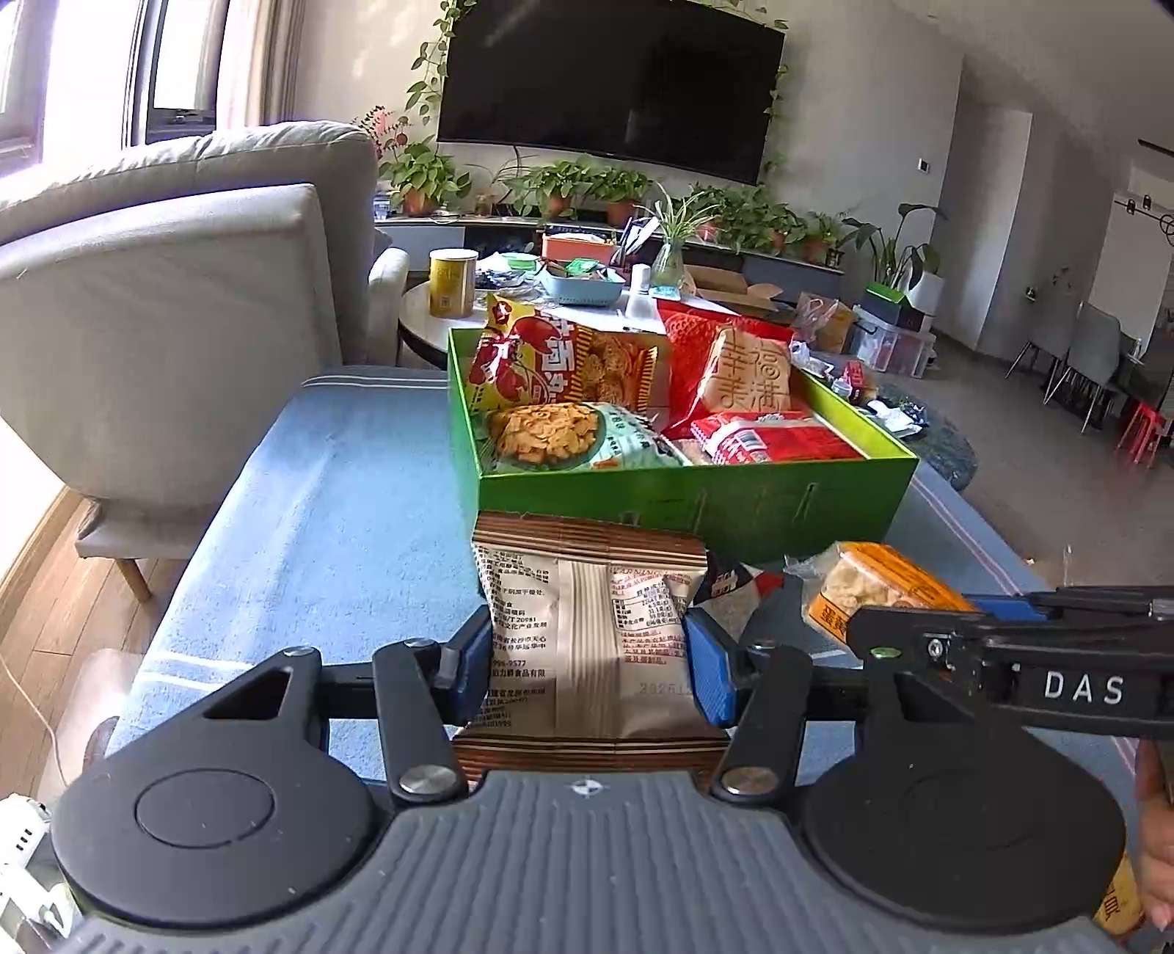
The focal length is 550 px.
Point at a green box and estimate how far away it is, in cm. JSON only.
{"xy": [683, 500], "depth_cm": 26.6}
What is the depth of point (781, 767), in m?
0.062
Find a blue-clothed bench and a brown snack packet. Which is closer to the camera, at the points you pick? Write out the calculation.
Blue-clothed bench: at (323, 514), depth ≈ 29.4 cm
Brown snack packet: at (588, 632), depth ≈ 13.5 cm
Comparison: 13.5 < 29.4
Closer to the camera: brown snack packet
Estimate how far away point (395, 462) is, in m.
0.350
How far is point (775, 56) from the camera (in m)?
2.018
